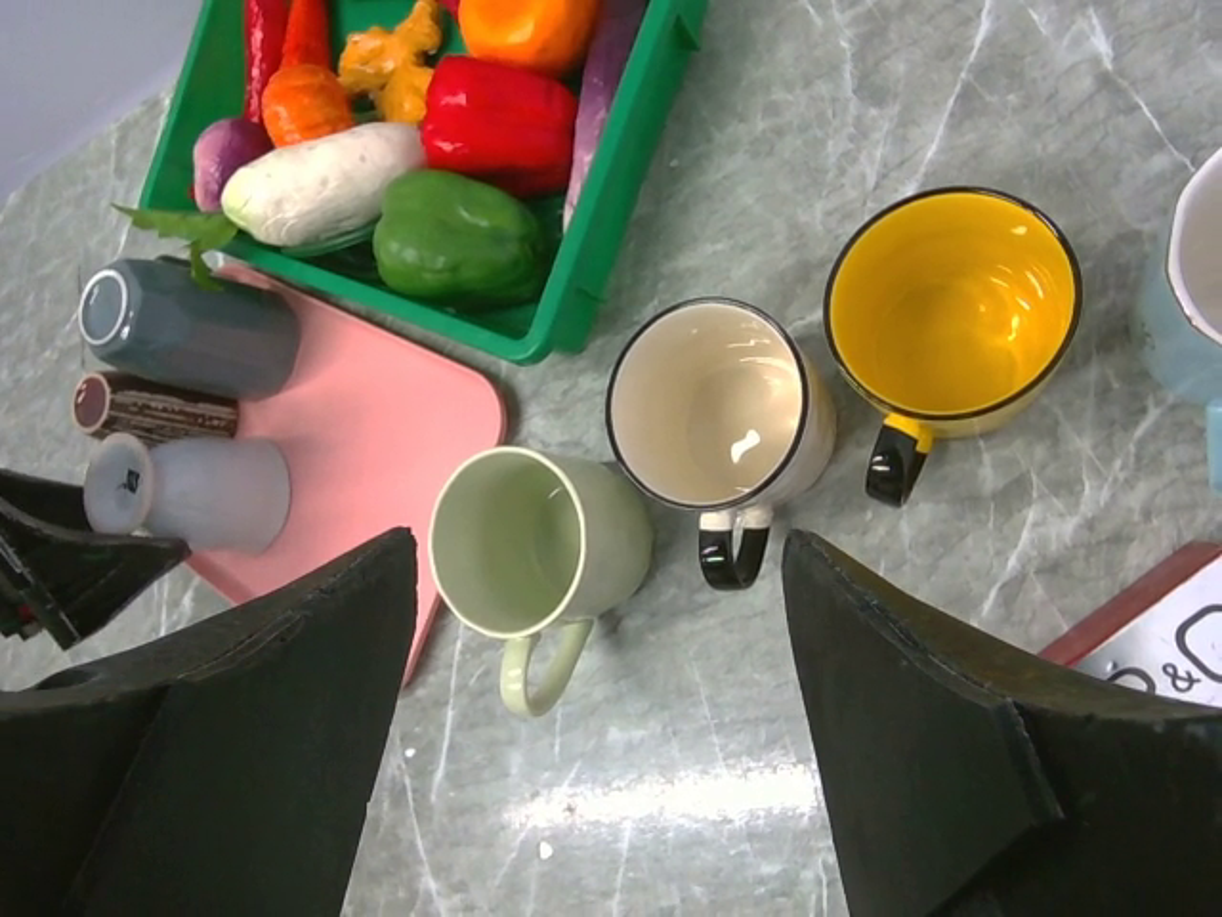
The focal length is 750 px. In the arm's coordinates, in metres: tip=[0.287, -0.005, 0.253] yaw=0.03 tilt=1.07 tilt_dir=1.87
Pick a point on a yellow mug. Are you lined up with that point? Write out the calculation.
Yellow mug: pixel (951, 304)
Where the gripper would land if lowered straight down: (840, 550)
Gap right in the picture ≈ 0.056 m
Gap up in the picture ≈ 0.112 m
Picture right, in the arm's axes = (cos(yaw), sin(yaw)) = (cos(0.03), sin(0.03)) = (1.000, 0.030)
Picture up, in the arm's axes = (-sin(yaw), cos(yaw)) = (-0.030, 1.000)
Move = gap right × picture right + gap up × picture up = 0.056 × (1.000, 0.030) + 0.112 × (-0.030, 1.000) = (0.053, 0.114) m
Target = tip + move = (0.287, -0.005) + (0.053, 0.114) = (0.340, 0.109) m
Distance to move = √(0.053² + 0.114²) = 0.126 m
Lined up (within 0.02 m)? 0.126 ≥ 0.02, so no
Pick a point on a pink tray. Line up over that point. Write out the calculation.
Pink tray: pixel (375, 419)
Where the gripper would land if lowered straight down: (840, 550)
Gap right in the picture ≈ -0.298 m
Gap up in the picture ≈ 0.085 m
Picture right, in the arm's axes = (cos(yaw), sin(yaw)) = (cos(0.03), sin(0.03)) = (1.000, 0.030)
Picture up, in the arm's axes = (-sin(yaw), cos(yaw)) = (-0.030, 1.000)
Move = gap right × picture right + gap up × picture up = -0.298 × (1.000, 0.030) + 0.085 × (-0.030, 1.000) = (-0.301, 0.076) m
Target = tip + move = (0.287, -0.005) + (-0.301, 0.076) = (-0.014, 0.071) m
Distance to move = √((-0.301)² + 0.076²) = 0.310 m
Lined up to begin with (within 0.02 m)? 0.310 ≥ 0.02, so no
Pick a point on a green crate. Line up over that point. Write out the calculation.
Green crate: pixel (621, 157)
Where the gripper would land if lowered straight down: (840, 550)
Gap right in the picture ≈ -0.094 m
Gap up in the picture ≈ 0.200 m
Picture right, in the arm's axes = (cos(yaw), sin(yaw)) = (cos(0.03), sin(0.03)) = (1.000, 0.030)
Picture up, in the arm's axes = (-sin(yaw), cos(yaw)) = (-0.030, 1.000)
Move = gap right × picture right + gap up × picture up = -0.094 × (1.000, 0.030) + 0.200 × (-0.030, 1.000) = (-0.100, 0.197) m
Target = tip + move = (0.287, -0.005) + (-0.100, 0.197) = (0.187, 0.192) m
Distance to move = √((-0.100)² + 0.197²) = 0.221 m
Lined up to begin with (within 0.02 m)? 0.221 ≥ 0.02, so no
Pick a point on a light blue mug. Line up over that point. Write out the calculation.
Light blue mug: pixel (1177, 314)
Where the gripper would land if lowered straight down: (840, 550)
Gap right in the picture ≈ 0.124 m
Gap up in the picture ≈ 0.072 m
Picture right, in the arm's axes = (cos(yaw), sin(yaw)) = (cos(0.03), sin(0.03)) = (1.000, 0.030)
Picture up, in the arm's axes = (-sin(yaw), cos(yaw)) = (-0.030, 1.000)
Move = gap right × picture right + gap up × picture up = 0.124 × (1.000, 0.030) + 0.072 × (-0.030, 1.000) = (0.122, 0.076) m
Target = tip + move = (0.287, -0.005) + (0.122, 0.076) = (0.409, 0.071) m
Distance to move = √(0.122² + 0.076²) = 0.144 m
Lined up to begin with (within 0.02 m)? 0.144 ≥ 0.02, so no
